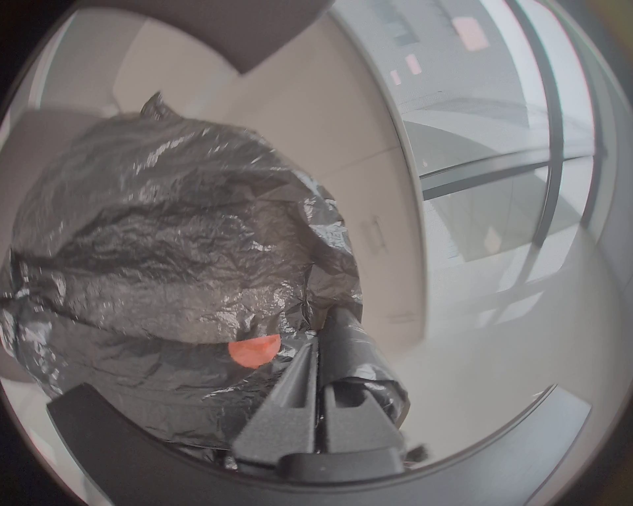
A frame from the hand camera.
The point at (437, 355): more than 40 centimeters from the lens or not? Return a boolean.
Answer: True
The point at (409, 261): more than 30 centimeters from the lens or not? Return a boolean.
Answer: True
The point at (241, 104): more than 60 centimeters from the lens or not? Return a boolean.
Answer: False
The point at (375, 273): more than 140 centimeters from the lens or not? Return a boolean.
Answer: False
